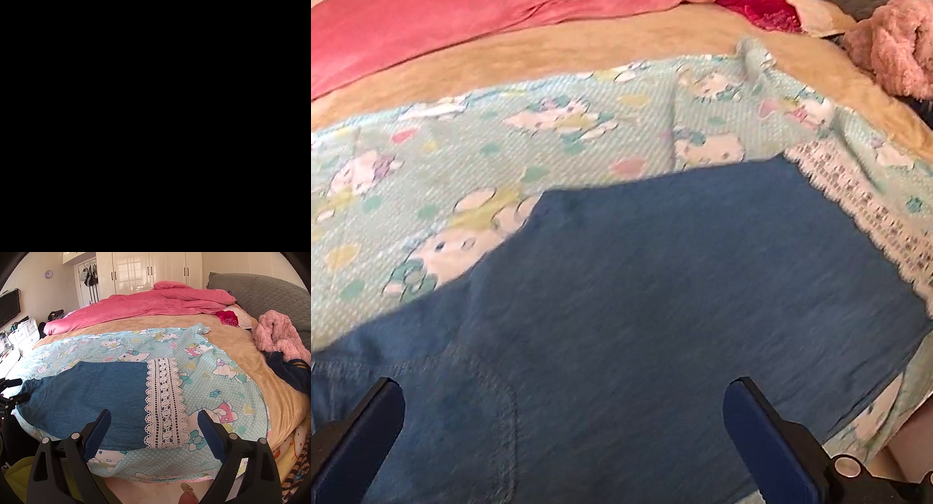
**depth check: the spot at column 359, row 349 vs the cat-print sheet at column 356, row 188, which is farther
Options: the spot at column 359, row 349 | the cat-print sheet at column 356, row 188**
the cat-print sheet at column 356, row 188

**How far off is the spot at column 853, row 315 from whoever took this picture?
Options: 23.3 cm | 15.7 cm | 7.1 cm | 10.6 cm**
23.3 cm

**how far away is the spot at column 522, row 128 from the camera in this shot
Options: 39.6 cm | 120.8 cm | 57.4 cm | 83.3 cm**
39.6 cm

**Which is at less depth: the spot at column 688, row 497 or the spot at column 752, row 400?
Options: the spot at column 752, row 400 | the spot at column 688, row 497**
the spot at column 752, row 400

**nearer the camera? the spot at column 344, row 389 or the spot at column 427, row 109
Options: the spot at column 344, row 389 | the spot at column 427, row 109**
the spot at column 344, row 389

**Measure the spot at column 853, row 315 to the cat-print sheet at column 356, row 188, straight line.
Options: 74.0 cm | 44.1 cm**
44.1 cm

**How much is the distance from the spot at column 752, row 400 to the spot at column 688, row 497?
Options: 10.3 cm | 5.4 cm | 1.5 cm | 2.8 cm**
10.3 cm

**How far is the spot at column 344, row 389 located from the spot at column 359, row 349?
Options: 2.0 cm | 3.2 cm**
3.2 cm

